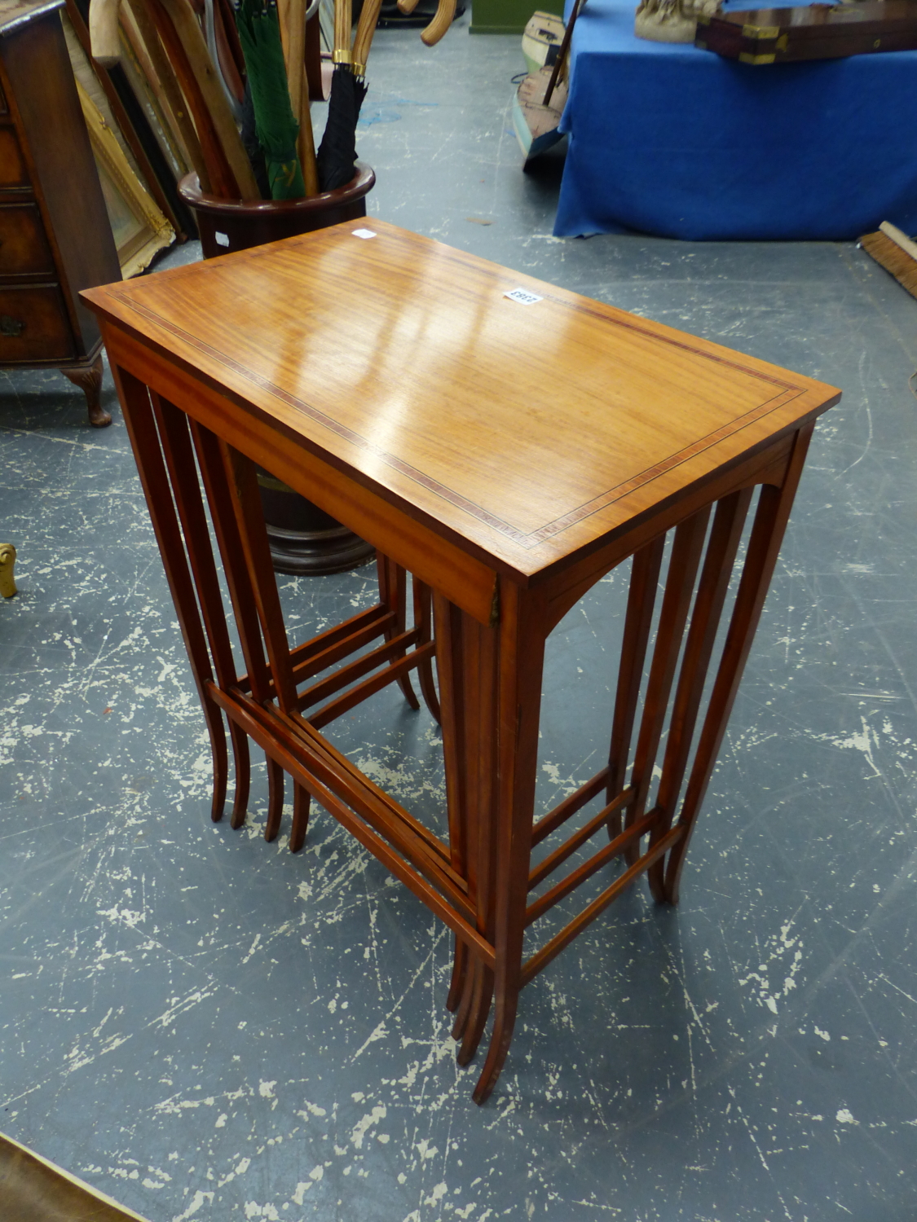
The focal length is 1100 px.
Q1. Is the gap between the camera and the satinwood table top near (464, 383) smaller than 1.4 m? Yes or no?
A1. Yes.

Q2. What distance separates pixel (548, 992) from the camera?
A2. About 1.231 m.

Q3. which of pixel (464, 364) and pixel (905, 1002) does the camera see from farther away
A3. Pixel (905, 1002).

